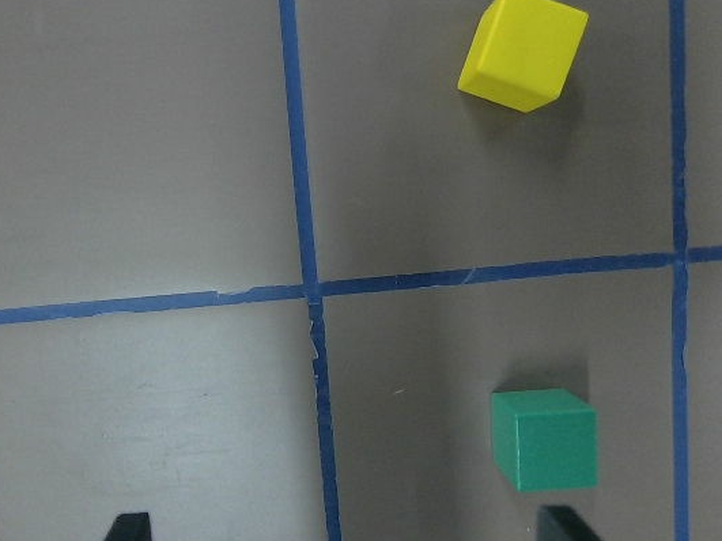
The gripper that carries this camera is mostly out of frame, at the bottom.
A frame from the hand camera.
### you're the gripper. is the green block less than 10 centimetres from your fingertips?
no

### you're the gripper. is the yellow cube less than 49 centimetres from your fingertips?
yes

